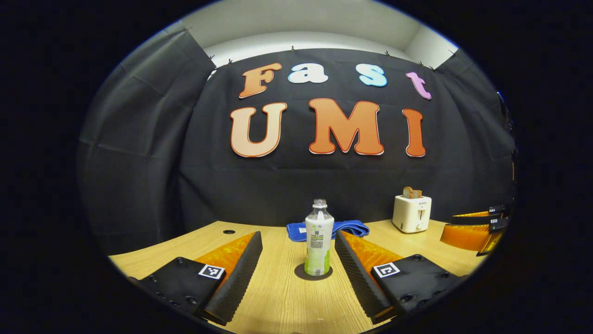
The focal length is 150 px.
The depth of the spot at <183, 119> is 0.667 m.
The spot at <250, 134> appears at a camera distance of 0.699 m.
In camera coordinates, the spot at <308, 144> has a depth of 0.653 m.
The depth at the spot at <368, 132> is 0.628 m.
From the lens, the spot at <366, 205> is about 0.646 m away.
The camera's distance to the spot at <400, 157> comes out to 0.608 m.
